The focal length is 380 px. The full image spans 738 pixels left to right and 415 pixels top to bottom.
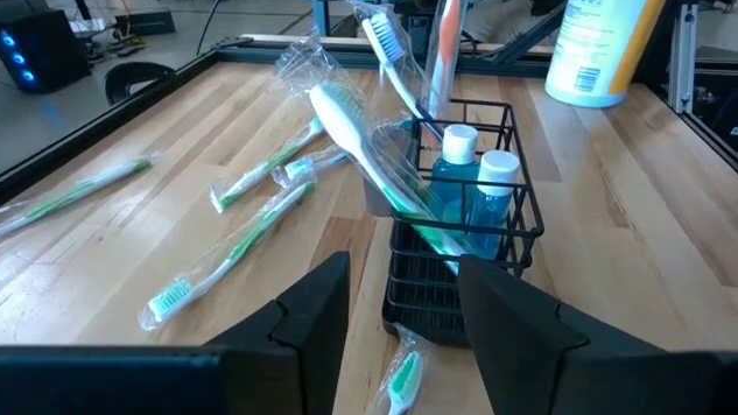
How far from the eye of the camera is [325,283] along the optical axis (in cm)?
8.3

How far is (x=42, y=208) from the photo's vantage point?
35.2 cm

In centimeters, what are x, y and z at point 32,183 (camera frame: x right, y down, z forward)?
(-35.5, -2.5, 39.5)

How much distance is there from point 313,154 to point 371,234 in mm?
136

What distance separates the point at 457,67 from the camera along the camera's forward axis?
2.067 ft

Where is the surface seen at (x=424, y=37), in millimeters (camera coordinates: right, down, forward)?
(89, -268, 597)

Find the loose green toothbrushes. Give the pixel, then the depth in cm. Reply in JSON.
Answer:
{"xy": [233, 248], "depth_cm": 30.6}

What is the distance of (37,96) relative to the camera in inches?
106.35

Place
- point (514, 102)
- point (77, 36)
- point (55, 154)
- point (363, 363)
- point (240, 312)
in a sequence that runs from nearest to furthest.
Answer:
1. point (363, 363)
2. point (240, 312)
3. point (55, 154)
4. point (514, 102)
5. point (77, 36)

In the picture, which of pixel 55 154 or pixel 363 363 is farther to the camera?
pixel 55 154

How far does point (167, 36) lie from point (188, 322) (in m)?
4.363

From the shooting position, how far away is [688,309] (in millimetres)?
262

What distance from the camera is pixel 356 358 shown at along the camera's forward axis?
0.776 ft

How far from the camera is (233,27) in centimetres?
383.5

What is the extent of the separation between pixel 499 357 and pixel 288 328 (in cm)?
4.5

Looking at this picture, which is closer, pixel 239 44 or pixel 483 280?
pixel 483 280

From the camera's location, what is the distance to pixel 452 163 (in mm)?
259

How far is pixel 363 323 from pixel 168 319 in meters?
0.135
